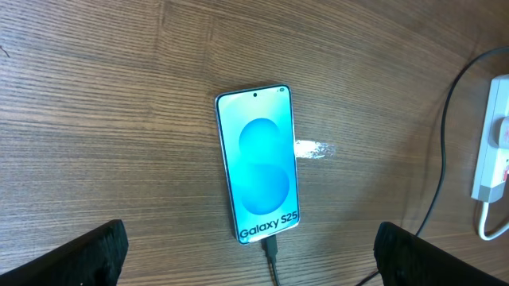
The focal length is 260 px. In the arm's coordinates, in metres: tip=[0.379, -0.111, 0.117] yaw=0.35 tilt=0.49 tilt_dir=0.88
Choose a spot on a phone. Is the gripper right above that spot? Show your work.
Phone: at (255, 114)
Spot straight below the gripper: (186, 153)
Offset right in the image ≈ 0.058 m
Offset up in the image ≈ 0.031 m
Image right, in the arm's axes = (cos(yaw), sin(yaw)) = (cos(0.35), sin(0.35)) = (0.939, 0.343)
Image up, in the arm's axes = (-sin(yaw), cos(yaw)) = (-0.343, 0.939)
Move = offset right · image right + offset up · image up = 0.058 · (0.939, 0.343) + 0.031 · (-0.343, 0.939) = (0.044, 0.049) m
Goal = tip + move = (0.379, -0.111) + (0.044, 0.049) = (0.423, -0.062) m
Distance to move = √(0.044² + 0.049²) = 0.066 m
Lined up (within 0.02 m)? 0.066 ≥ 0.02, so no
